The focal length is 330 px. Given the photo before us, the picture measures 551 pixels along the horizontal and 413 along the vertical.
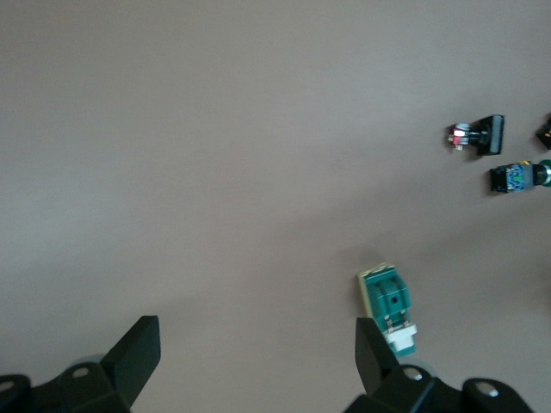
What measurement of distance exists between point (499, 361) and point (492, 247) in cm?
17.8

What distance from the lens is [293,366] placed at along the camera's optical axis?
446 mm

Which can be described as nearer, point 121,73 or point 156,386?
point 121,73

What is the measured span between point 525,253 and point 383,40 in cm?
37.3

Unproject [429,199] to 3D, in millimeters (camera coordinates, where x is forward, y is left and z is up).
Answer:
(460, -209, 15)

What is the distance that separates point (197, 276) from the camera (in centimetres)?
41.6

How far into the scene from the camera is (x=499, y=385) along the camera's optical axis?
0.315 feet

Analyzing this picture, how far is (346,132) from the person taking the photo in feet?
1.420

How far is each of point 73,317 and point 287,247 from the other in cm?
27.2

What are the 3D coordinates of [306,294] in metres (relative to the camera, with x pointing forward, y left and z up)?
(0.441, -0.037, -0.112)

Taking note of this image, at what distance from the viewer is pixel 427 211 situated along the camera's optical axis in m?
0.461

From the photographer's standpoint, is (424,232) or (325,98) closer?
(325,98)

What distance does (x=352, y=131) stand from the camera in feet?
1.423

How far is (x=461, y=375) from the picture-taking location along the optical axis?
0.492m

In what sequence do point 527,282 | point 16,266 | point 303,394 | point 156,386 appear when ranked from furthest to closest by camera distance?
point 527,282 > point 303,394 > point 156,386 > point 16,266

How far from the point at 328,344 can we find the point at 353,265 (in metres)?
0.113

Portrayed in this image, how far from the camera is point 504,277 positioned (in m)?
0.490

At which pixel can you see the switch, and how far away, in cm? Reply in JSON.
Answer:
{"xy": [389, 308], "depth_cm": 41.0}
